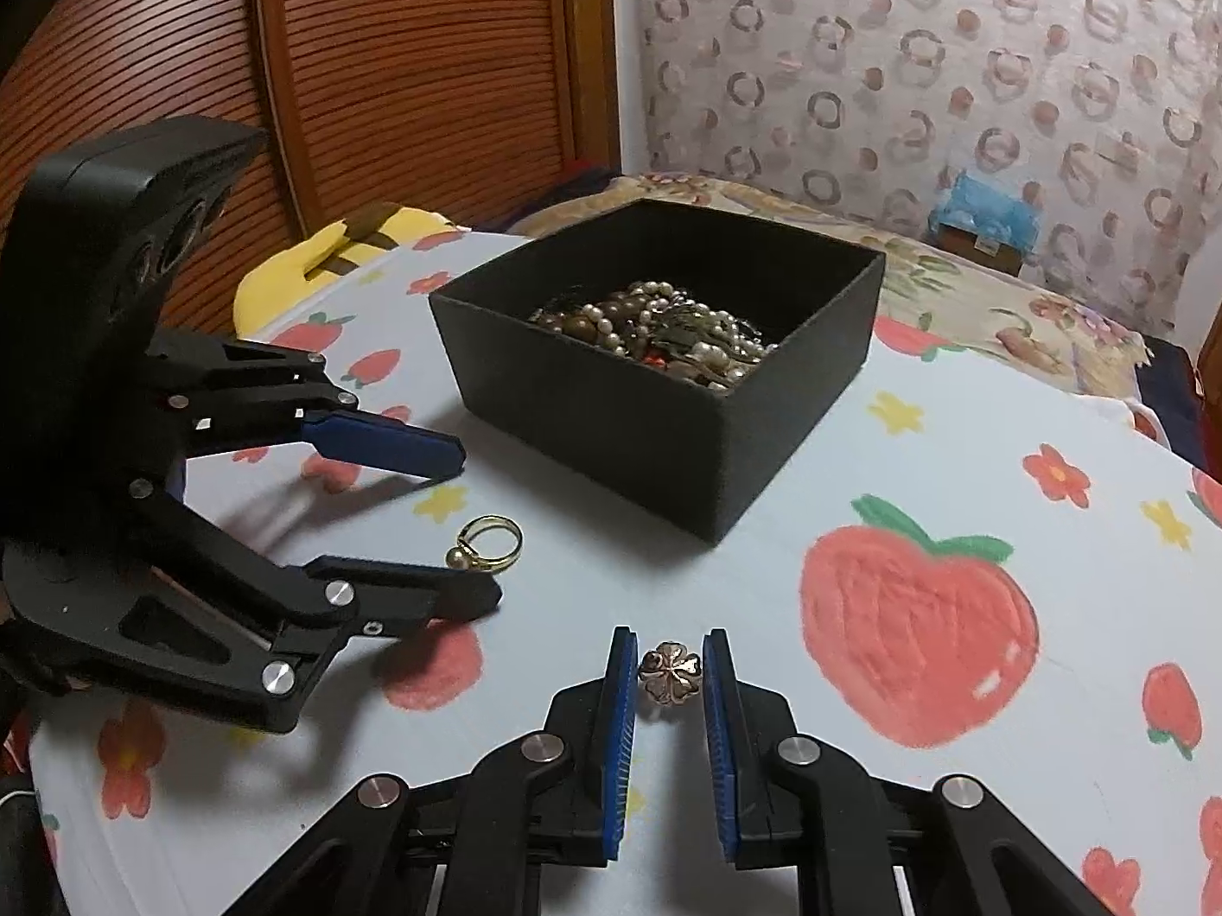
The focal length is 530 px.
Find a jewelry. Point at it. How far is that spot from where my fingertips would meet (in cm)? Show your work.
Where the fingertips would meet: at (675, 662), depth ≈ 12.9 cm
Jewelry: at (670, 671), depth ≈ 12.6 cm
Ahead = object depth − fingertip depth = 12.6 − 12.9 = -0.3 cm
Right of the fingertips ≈ -0.1 cm
Down from the fingertips ≈ 0.1 cm
Distance = √(ahead² + right² + down²) = √((-0.3)² + (-0.1)² + 0.1²) = 0.3 cm
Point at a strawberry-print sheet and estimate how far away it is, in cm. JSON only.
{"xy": [982, 578], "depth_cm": 15.0}
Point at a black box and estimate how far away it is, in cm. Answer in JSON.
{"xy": [694, 453], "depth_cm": 13.7}
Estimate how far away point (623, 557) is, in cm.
16.1
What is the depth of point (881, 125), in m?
1.39
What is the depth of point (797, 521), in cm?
16.8
